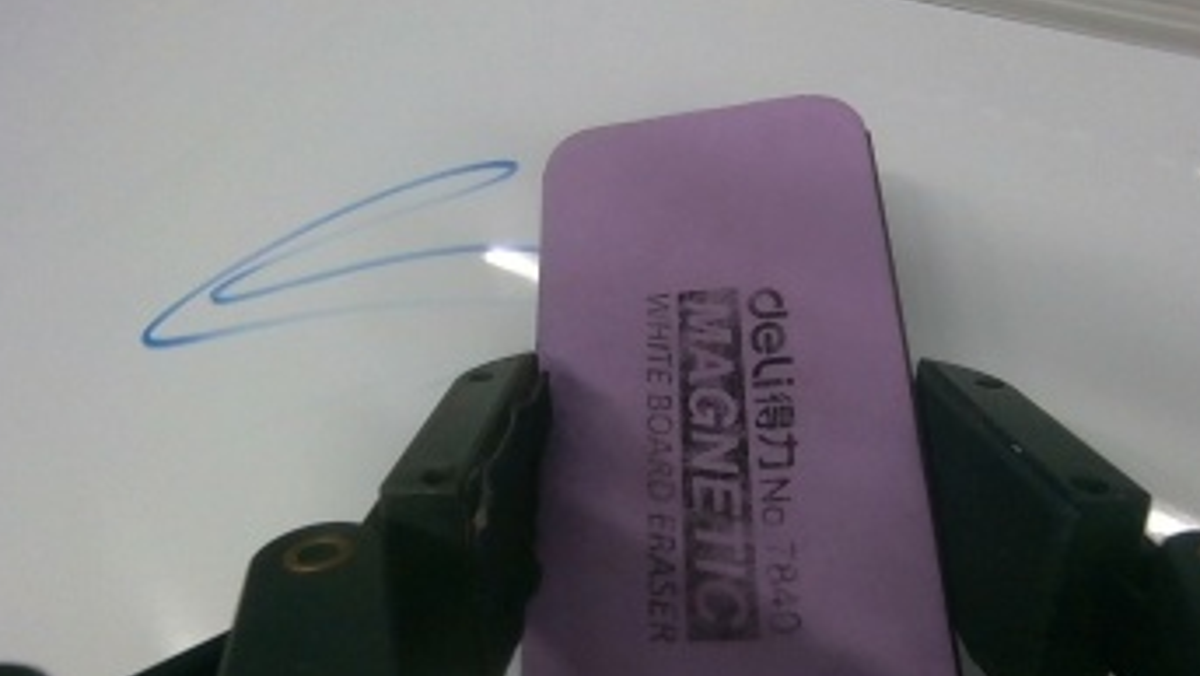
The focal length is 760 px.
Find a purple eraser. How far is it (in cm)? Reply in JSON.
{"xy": [739, 674], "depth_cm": 7.7}
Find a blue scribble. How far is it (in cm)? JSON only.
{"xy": [421, 194], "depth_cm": 16.0}
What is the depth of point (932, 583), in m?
0.078
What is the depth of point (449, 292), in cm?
15.0
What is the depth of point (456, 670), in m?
0.073
